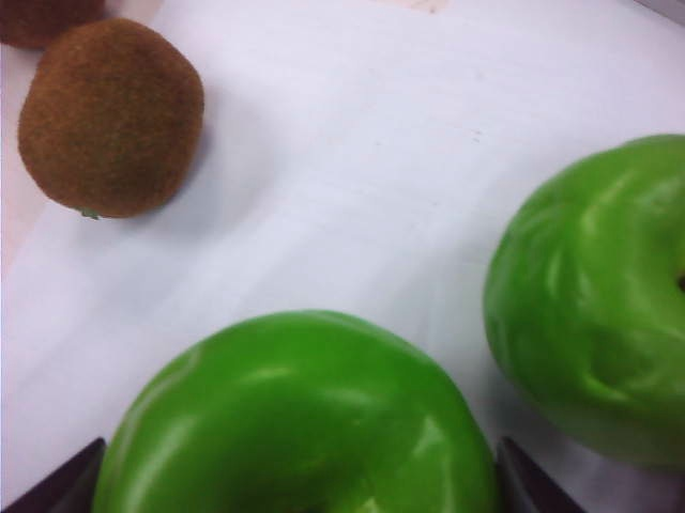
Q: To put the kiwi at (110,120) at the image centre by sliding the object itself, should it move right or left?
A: right
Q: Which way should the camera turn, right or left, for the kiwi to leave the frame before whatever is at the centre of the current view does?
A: right
